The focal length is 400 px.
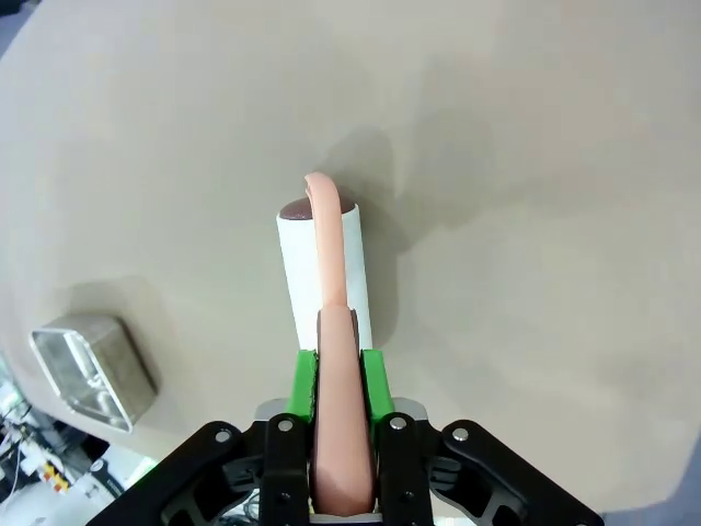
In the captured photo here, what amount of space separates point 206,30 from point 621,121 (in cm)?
25.3

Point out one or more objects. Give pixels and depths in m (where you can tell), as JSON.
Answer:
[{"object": "table", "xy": [526, 164], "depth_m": 0.189}, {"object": "roller", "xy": [323, 264], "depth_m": 0.170}, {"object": "pan", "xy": [93, 374]}]

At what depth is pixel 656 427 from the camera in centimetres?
21.7

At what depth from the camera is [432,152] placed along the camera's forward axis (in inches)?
8.03

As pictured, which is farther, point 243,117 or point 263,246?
point 263,246

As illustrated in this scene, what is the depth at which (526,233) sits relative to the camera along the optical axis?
0.20 m

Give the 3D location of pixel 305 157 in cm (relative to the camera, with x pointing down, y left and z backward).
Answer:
(-6.7, 2.8, -23.0)

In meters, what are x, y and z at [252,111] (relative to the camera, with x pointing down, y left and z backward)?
(-0.099, 0.062, -0.228)

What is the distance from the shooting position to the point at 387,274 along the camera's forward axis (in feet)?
0.79

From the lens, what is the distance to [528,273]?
212mm

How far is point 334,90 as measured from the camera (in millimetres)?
207

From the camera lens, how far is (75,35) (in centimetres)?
24.9

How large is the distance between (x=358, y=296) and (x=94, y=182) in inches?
10.69

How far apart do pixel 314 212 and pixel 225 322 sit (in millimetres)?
177

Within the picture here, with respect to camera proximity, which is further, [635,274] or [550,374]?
[550,374]

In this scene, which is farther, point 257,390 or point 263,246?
point 257,390

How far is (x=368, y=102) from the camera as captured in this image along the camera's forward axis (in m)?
0.20

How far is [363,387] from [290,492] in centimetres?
5.2
